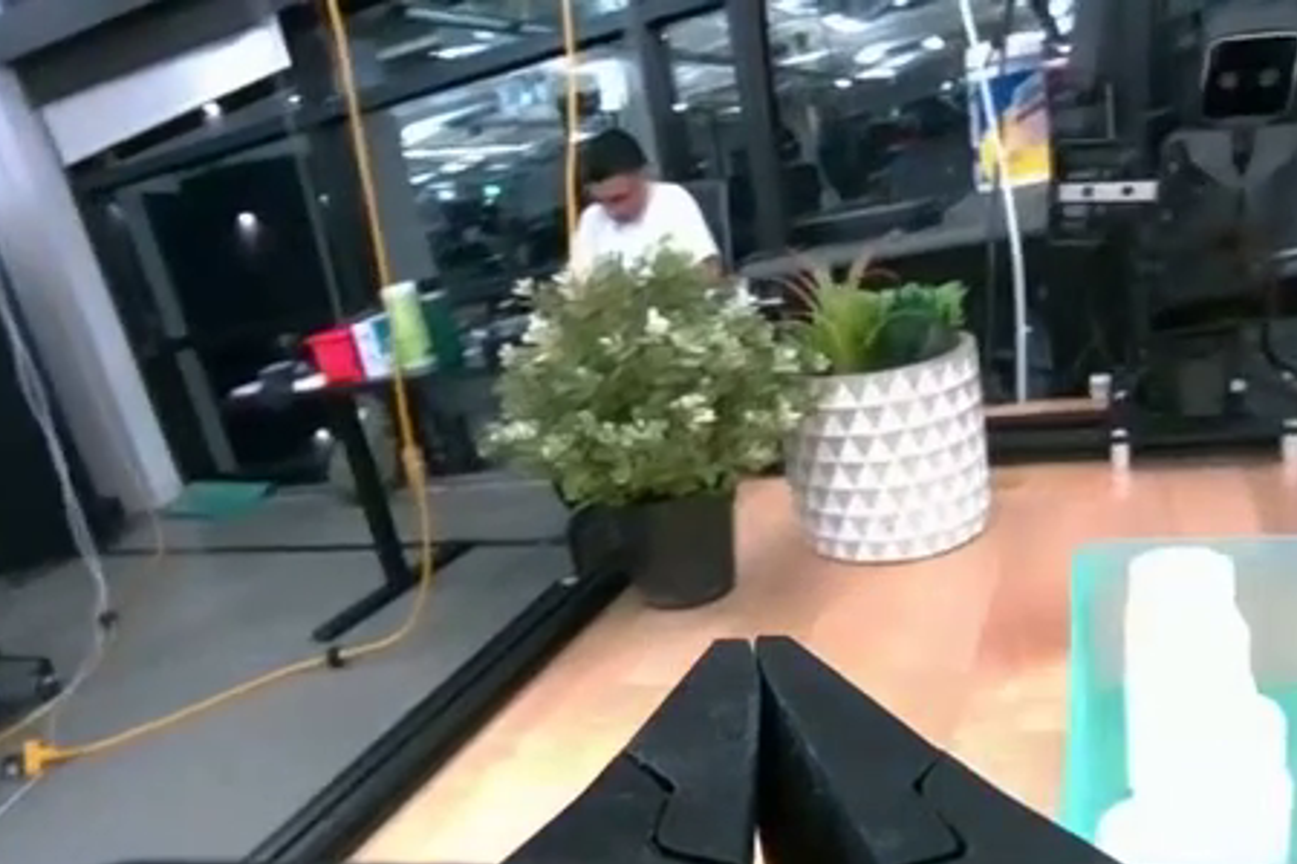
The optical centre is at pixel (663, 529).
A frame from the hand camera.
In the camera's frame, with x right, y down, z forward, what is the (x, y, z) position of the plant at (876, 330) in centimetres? (13.2, -12.3, 57.8)
